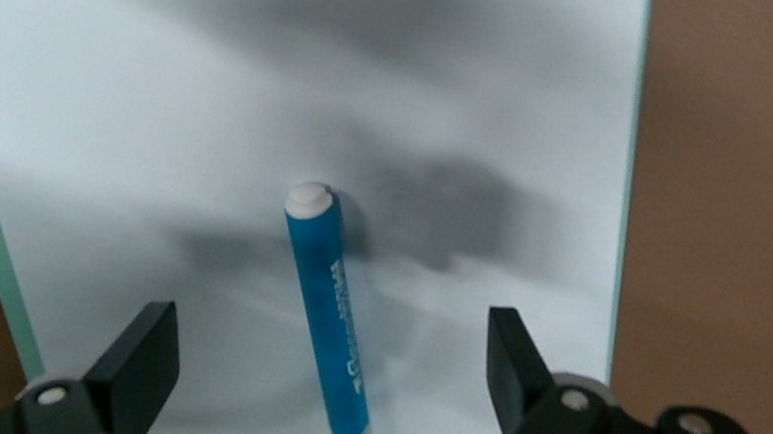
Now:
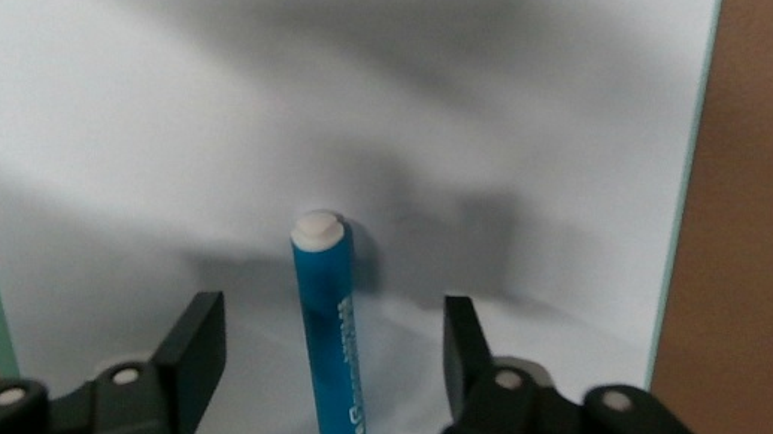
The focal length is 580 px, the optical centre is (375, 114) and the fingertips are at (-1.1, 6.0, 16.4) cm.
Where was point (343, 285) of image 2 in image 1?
[333, 249]
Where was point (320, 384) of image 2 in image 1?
[317, 339]
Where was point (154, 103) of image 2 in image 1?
[153, 93]
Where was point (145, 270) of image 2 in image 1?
[149, 249]
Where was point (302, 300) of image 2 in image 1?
[297, 263]
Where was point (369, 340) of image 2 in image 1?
[360, 298]
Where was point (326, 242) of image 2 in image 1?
[316, 209]
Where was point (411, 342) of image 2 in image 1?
[398, 298]
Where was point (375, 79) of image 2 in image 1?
[354, 61]
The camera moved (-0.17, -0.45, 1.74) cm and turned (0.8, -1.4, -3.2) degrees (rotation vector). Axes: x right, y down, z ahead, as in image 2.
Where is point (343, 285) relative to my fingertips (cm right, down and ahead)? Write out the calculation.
In image 1: (333, 249)
Lens distortion: small
Corrected for the turn = (333, 249) rotated by (-0.8, 1.4, 3.2) degrees = (339, 255)
Parallax in y = 255 − 285 = -30 px
Pixels from centre = 255 − 114 = 141 px
Depth = (focal length × move down − pixels from centre × move ahead) / parallax = (580 × (-0.45) − 141 × 1.74) / (-30) = (-261 − 245.34) / (-30) = -506.34 / (-30) = 16.9 cm
Right of the camera = (x − centre x) × depth / focal length = (343 − 375) × 16.9 / 580 = -0.9 cm
Down from the camera = (y − centre y) × depth / focal length = (285 − 114) × 16.9 / 580 = 5.0 cm
From the fingertips = (right, down, depth) − fingertips = (-0.9, 5.0, 16.9) − (-1.1, 6.0, 16.4) = (0.2, -1.0, 0.5) cm
Is that point where the fingertips would close? maybe
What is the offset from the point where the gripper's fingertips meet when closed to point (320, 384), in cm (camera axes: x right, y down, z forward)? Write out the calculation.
In image 1: (317, 339)
Lens distortion: small
Corrected for the turn = (317, 339) rotated by (-0.8, 1.4, 3.2) degrees = (318, 345)
Parallax in y = 345 − 384 = -39 px
Pixels from centre = 345 − 114 = 231 px
Depth = (focal length × move down − pixels from centre × move ahead) / parallax = (580 × (-0.45) − 231 × 1.74) / (-39) = (-261 − 401.94) / (-39) = -662.94 / (-39) = 17.0 cm
Right of the camera = (x − centre x) × depth / focal length = (320 − 375) × 17.0 / 580 = -1.6 cm
Down from the camera = (y − centre y) × depth / focal length = (384 − 114) × 17.0 / 580 = 7.9 cm
From the fingertips = (right, down, depth) − fingertips = (-1.6, 7.9, 17.0) − (-1.1, 6.0, 16.4) = (-0.5, 1.9, 0.6) cm
Is that point where the fingertips would close? no
